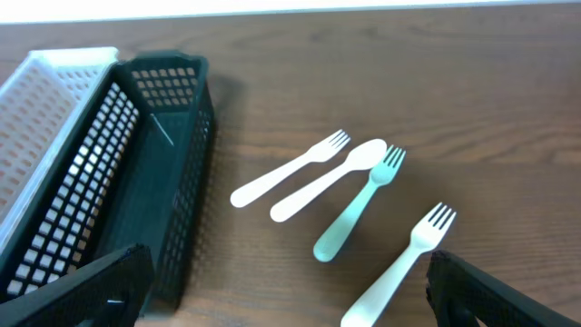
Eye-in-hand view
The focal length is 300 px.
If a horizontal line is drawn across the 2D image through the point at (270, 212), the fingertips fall below it.
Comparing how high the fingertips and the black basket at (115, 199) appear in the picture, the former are lower.
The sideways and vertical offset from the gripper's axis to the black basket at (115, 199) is 0.205 meters to the left and 0.112 meters down.
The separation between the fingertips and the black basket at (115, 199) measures 0.323 meters.
